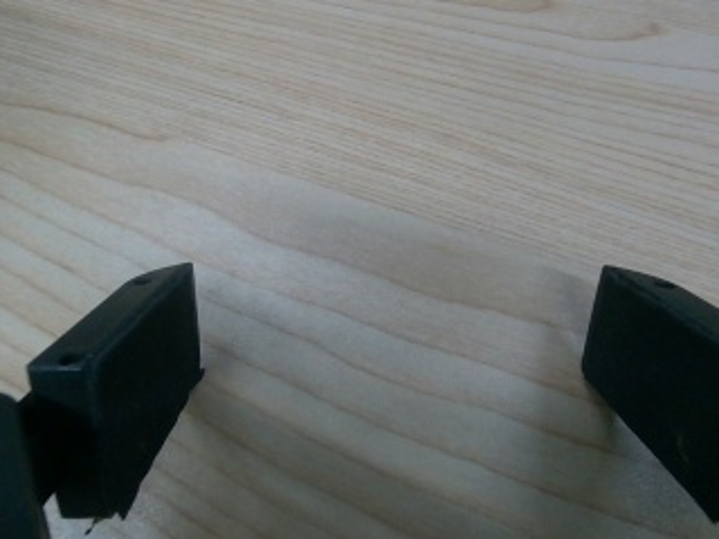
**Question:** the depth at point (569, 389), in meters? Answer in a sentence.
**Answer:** From the lens, point (569, 389) is about 0.10 meters away.

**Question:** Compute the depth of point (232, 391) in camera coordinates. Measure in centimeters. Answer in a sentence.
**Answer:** From where the picture was taken, point (232, 391) is about 10 centimeters away.

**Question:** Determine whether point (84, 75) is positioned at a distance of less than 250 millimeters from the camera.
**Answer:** yes

